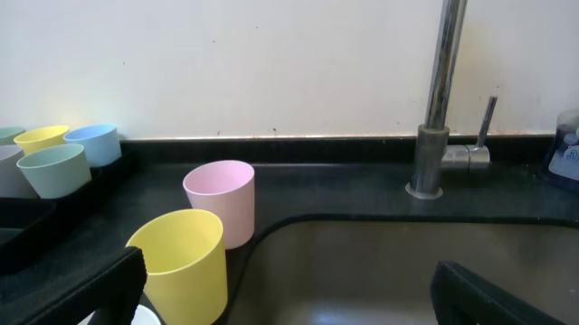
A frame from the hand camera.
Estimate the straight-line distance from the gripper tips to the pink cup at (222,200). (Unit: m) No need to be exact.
0.20

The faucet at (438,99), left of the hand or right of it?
right

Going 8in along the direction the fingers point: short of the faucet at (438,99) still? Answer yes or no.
yes

